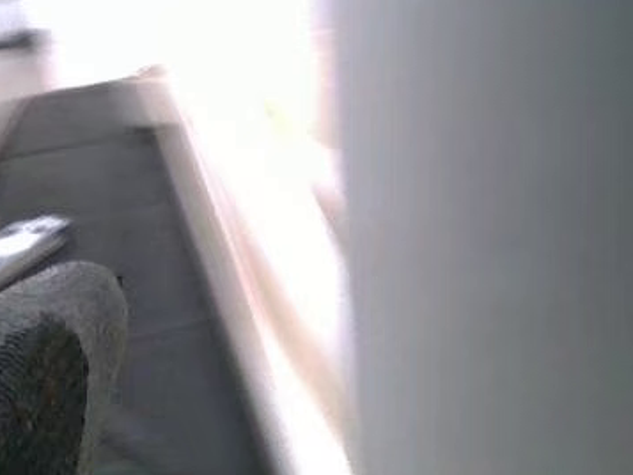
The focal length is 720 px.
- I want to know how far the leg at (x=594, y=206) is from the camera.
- 9.2 cm.
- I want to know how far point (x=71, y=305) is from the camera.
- 8.4 cm.
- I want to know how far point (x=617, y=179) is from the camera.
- 8.9 cm.
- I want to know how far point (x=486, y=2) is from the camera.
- 9.1 cm.
